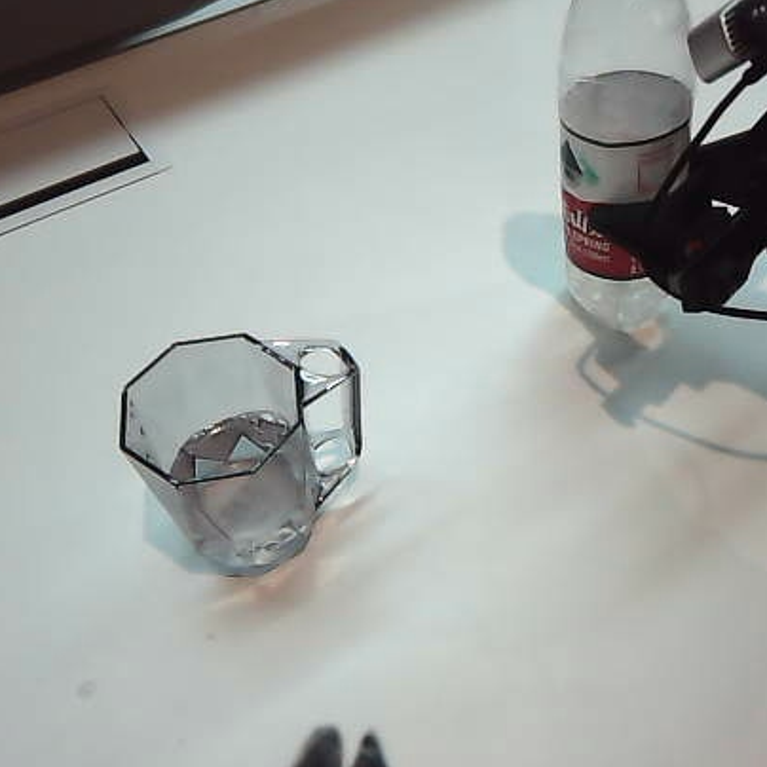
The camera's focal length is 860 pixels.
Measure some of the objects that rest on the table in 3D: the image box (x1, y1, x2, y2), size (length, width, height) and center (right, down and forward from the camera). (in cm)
1. clear glass mug: [120, 334, 363, 575], [16.2, 8.1, 10.4], [-5.2, 1.5, 44.0] cm

